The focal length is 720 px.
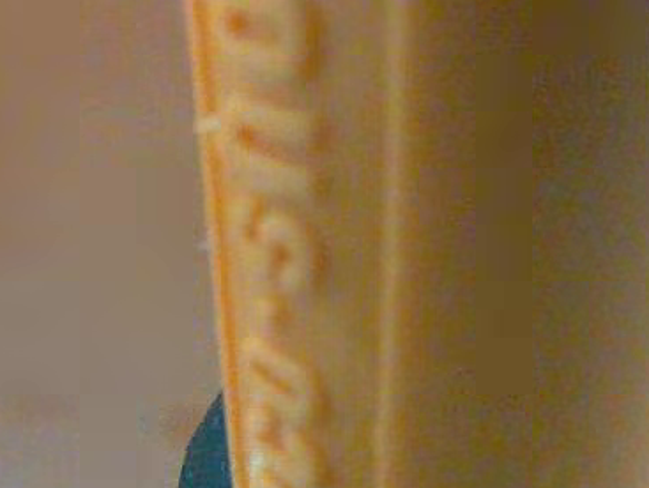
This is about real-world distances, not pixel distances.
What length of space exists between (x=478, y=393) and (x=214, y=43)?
1.27 inches

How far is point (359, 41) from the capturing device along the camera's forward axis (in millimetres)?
45

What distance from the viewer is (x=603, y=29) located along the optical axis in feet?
0.140

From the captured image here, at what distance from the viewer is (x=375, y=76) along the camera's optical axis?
45 millimetres

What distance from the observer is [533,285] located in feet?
0.162

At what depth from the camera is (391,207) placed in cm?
4.9

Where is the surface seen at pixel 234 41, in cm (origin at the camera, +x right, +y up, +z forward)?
(-0.6, 1.4, 5.1)

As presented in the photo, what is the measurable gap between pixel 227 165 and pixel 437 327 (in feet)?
0.067

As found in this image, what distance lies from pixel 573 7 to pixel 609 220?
14 mm

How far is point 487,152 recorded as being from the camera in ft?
0.150

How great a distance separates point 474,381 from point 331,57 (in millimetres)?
26

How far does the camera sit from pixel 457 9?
1.65 inches

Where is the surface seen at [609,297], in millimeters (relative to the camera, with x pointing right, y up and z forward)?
(20, -4, 50)

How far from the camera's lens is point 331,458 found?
6.2 centimetres

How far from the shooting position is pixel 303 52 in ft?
0.155

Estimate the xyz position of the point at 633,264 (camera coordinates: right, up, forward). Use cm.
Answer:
(2.1, -0.1, 4.9)
